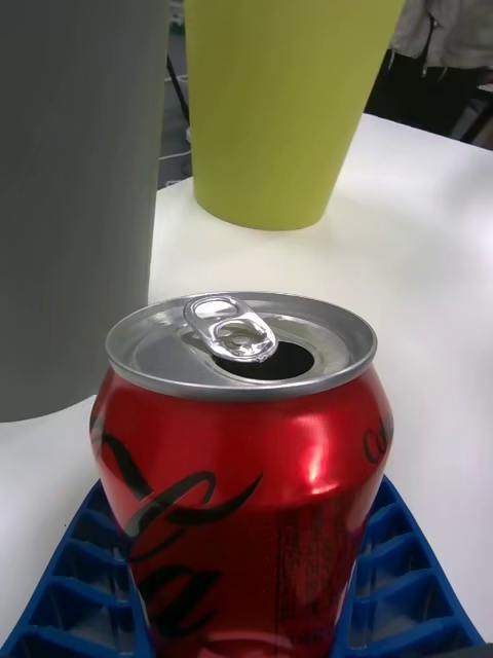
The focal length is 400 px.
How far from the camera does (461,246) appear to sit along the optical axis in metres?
0.464

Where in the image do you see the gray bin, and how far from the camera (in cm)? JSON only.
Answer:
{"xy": [72, 186], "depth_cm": 15.6}

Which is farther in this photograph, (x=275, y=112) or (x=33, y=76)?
(x=275, y=112)

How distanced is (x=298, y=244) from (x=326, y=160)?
8.4 cm

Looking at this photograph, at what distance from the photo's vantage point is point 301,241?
1.390 ft

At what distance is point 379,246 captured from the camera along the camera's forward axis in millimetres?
438

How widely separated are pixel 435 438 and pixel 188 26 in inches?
14.66

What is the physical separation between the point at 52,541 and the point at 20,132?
173mm

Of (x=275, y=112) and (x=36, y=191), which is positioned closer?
(x=36, y=191)

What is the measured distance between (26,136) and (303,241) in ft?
1.055

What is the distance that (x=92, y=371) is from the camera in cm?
23.5

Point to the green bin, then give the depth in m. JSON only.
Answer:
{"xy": [278, 104], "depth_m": 0.334}

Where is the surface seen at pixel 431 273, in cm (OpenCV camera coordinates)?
(19.0, -5.8, 40.9)

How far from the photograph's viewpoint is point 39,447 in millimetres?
219

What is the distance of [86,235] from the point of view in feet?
0.572

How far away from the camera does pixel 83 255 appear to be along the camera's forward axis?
18.0cm

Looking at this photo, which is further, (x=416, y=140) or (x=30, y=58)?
(x=416, y=140)

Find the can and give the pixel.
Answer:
(248, 473)

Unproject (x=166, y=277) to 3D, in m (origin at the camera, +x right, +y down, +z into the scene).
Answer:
(-0.067, -0.047, 0.348)

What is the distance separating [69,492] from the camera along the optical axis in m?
0.203
